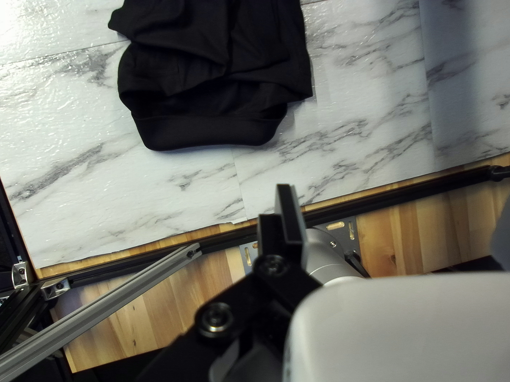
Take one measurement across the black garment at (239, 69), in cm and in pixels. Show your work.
Real size ≈ 25.1 cm
Opposite edges: (118, 76), (309, 66)
Apparent size = √((309 − 118)² + (76 − 66)²) = 191 px
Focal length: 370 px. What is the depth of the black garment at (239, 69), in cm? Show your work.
Distance from the camera = focal length × real size / apparent size = 370 × 25.1 / 191 = 48.6 cm
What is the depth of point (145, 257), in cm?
54.0
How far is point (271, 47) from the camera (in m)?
0.491
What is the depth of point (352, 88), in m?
0.541
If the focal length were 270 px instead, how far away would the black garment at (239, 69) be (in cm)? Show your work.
Distance from the camera = focal length × real size / apparent size = 270 × 25.1 / 191 = 35.5 cm
